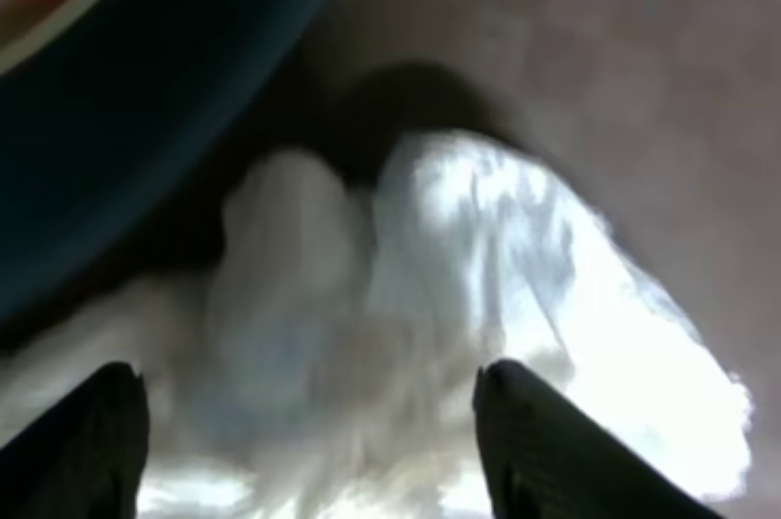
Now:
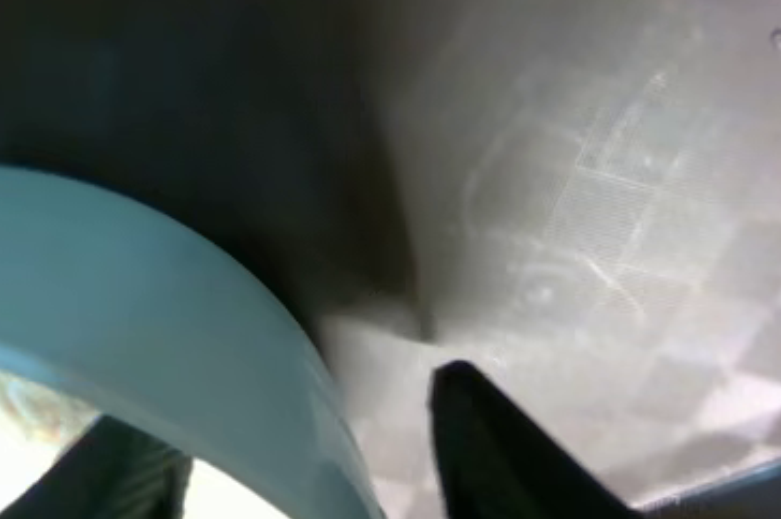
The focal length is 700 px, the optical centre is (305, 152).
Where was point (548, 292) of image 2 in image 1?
out of view
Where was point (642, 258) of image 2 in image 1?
out of view
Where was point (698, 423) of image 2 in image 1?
out of view
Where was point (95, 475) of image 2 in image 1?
on the gripper
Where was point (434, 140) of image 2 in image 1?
out of view
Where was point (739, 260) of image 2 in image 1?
out of view
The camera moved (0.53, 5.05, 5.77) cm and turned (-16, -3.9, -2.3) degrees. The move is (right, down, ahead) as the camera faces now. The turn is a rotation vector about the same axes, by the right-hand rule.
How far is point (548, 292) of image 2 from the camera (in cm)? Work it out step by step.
Match in image 1: out of view, so can't triangulate
Estimated depth ≈ 10.1 cm
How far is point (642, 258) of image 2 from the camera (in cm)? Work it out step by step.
Match in image 1: out of view, so can't triangulate
Estimated depth ≈ 9.9 cm
